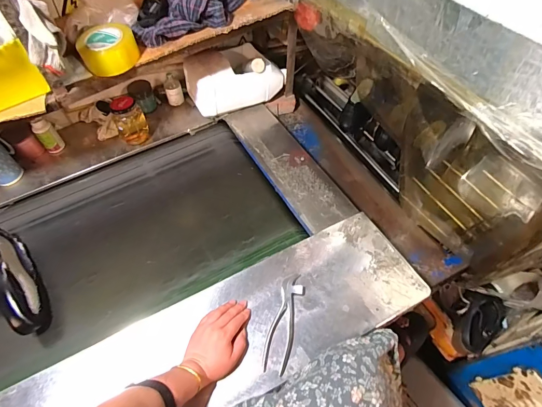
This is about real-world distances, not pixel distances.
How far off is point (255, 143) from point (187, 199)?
25.2 cm

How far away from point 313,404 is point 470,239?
60.8cm

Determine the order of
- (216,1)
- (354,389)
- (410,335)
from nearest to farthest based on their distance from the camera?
(354,389)
(216,1)
(410,335)

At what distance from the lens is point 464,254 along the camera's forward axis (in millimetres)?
801

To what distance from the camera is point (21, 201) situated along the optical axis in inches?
33.07

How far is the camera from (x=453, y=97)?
0.591 meters

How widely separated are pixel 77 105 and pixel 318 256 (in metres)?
0.843

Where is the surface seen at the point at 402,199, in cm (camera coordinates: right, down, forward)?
(33.4, -1.0, 89.1)

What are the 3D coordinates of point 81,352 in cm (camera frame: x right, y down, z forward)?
(-35.5, 27.9, 60.8)

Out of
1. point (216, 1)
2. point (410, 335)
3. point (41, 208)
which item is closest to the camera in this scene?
point (216, 1)

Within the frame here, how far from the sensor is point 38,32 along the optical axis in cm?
55.2

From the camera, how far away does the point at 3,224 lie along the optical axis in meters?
0.811

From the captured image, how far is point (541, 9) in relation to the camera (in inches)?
17.55

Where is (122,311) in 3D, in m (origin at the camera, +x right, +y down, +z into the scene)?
(-0.318, 0.231, 0.699)

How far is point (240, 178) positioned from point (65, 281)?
48.3cm

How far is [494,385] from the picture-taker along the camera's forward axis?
0.953 metres

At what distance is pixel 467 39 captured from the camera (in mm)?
532

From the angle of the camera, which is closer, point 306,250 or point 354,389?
point 354,389

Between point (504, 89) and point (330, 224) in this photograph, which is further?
point (330, 224)

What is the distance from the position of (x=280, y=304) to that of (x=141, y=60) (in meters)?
0.606

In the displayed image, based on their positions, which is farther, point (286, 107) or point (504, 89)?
point (286, 107)

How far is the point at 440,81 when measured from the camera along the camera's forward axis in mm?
595

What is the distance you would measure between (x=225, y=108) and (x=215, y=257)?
45.8 cm
